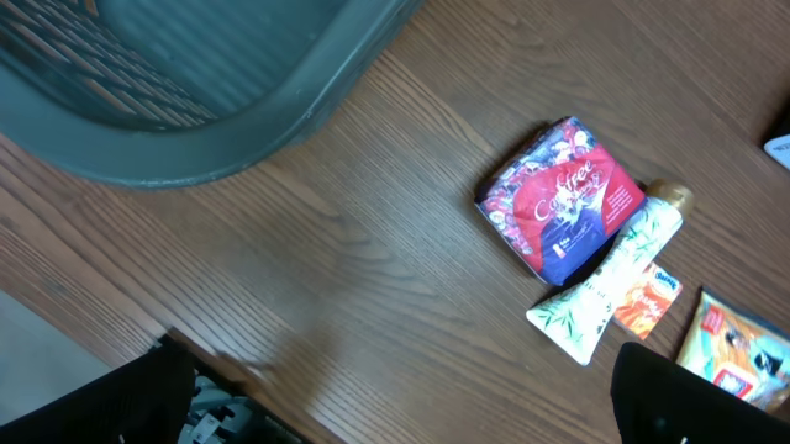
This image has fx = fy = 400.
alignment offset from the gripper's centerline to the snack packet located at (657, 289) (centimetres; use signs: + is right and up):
+28, -18
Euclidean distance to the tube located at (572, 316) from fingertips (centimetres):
36
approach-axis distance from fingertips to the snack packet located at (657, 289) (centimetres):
28
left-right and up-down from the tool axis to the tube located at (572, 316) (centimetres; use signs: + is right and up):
+18, -19
